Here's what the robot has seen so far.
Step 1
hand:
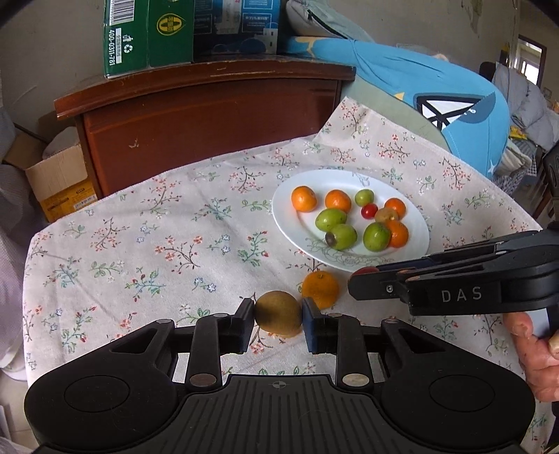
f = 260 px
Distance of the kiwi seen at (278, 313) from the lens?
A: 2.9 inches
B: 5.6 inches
B
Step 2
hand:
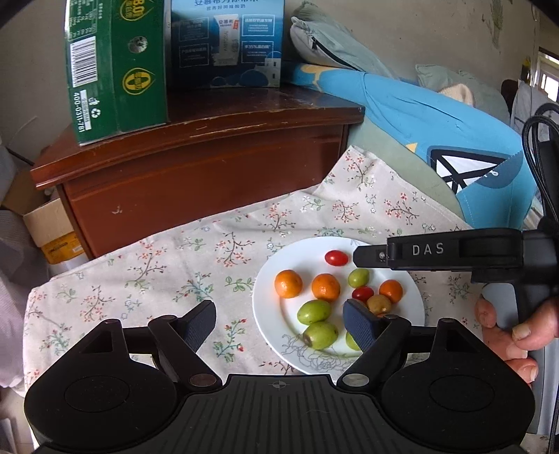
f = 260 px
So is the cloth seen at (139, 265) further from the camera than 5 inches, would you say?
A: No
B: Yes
B
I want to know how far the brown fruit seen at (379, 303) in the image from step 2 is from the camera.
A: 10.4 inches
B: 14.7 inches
A
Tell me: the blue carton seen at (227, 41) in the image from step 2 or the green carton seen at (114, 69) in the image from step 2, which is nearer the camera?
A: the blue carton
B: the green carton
B
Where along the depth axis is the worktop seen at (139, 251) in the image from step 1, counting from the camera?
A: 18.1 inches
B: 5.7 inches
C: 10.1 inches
C
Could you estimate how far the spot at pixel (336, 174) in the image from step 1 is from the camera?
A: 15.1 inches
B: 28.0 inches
A
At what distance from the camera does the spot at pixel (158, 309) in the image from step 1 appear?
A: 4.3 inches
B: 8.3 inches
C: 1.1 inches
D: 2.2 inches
B
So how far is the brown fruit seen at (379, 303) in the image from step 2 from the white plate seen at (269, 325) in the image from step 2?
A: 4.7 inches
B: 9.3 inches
A
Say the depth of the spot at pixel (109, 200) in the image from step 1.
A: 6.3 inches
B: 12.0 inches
B
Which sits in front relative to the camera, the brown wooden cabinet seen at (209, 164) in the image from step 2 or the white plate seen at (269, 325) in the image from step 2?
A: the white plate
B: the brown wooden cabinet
A
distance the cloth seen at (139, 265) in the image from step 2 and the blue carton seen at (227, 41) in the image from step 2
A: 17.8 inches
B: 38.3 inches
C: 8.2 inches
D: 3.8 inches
A
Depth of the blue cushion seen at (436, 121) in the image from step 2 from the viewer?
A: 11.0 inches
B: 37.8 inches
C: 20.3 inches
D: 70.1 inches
A
